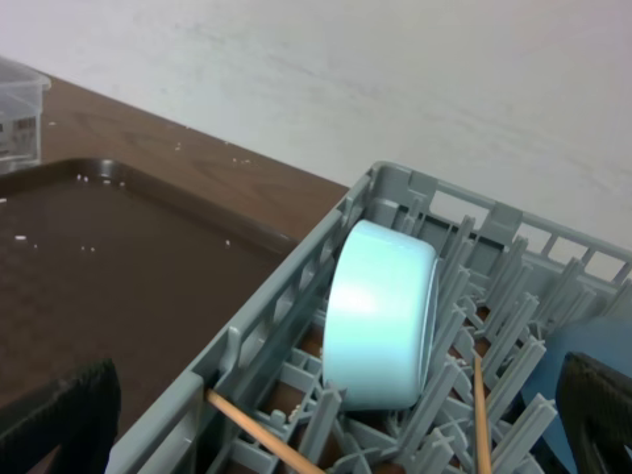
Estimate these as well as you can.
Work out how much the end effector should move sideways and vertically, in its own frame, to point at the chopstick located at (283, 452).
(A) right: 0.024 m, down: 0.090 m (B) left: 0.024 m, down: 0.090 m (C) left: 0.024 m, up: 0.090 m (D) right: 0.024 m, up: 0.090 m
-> (B)
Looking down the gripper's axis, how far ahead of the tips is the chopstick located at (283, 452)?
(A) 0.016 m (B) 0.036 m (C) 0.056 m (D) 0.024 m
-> (C)
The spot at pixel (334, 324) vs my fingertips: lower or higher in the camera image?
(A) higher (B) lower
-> (A)
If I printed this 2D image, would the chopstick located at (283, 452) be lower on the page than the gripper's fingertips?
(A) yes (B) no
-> (A)
